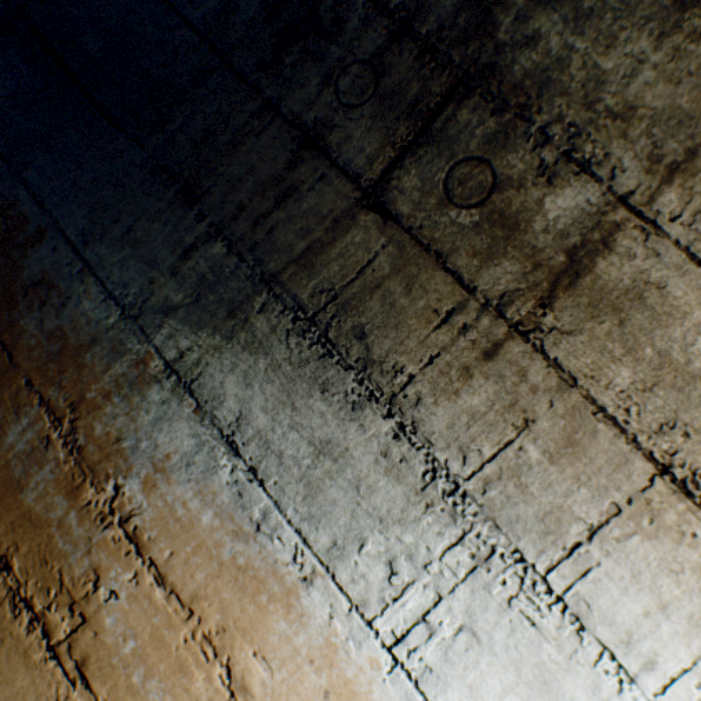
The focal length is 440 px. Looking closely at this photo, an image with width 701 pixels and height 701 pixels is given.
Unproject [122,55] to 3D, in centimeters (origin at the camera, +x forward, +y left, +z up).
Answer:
(133, 66, 86)

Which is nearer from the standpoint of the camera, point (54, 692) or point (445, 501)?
point (445, 501)

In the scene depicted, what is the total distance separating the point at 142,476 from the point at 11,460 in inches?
15.7

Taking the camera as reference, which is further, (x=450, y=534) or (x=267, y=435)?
(x=267, y=435)

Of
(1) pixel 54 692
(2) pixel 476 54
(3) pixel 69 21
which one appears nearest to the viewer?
(2) pixel 476 54

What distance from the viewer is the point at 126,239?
124 centimetres

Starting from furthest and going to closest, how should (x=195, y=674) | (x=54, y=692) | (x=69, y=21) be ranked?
(x=69, y=21), (x=54, y=692), (x=195, y=674)

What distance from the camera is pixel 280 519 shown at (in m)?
1.04

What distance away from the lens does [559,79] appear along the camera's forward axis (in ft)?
2.84

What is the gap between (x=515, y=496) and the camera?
36.1 inches

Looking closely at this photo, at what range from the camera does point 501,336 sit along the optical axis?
37.5 inches

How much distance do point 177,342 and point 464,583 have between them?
885mm

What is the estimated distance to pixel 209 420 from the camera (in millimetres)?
1113

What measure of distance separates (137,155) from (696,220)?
4.48ft

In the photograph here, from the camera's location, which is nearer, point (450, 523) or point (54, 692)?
point (450, 523)

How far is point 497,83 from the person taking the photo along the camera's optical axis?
926 millimetres

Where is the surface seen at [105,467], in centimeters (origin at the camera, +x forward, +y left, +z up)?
(117, 62, -30)

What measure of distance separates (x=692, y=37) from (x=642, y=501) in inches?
33.4

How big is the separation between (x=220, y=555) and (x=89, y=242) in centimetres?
91

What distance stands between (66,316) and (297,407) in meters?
0.71

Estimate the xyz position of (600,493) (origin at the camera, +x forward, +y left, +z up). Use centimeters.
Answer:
(87, -51, -29)

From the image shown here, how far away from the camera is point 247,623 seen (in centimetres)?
102

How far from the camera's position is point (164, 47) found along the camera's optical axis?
4.21 feet
